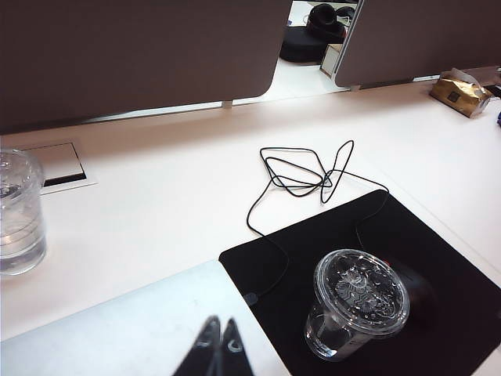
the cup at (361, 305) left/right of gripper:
right
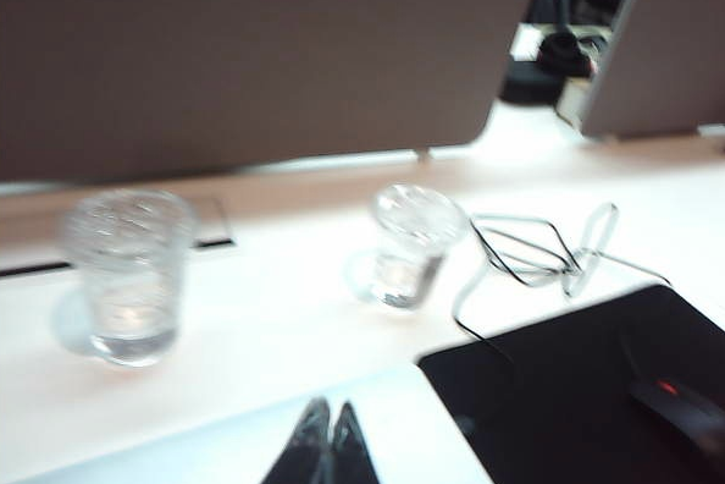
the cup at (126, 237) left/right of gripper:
left
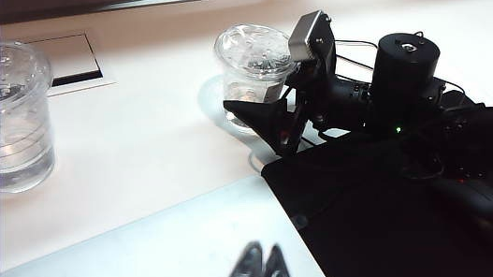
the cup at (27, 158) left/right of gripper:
left
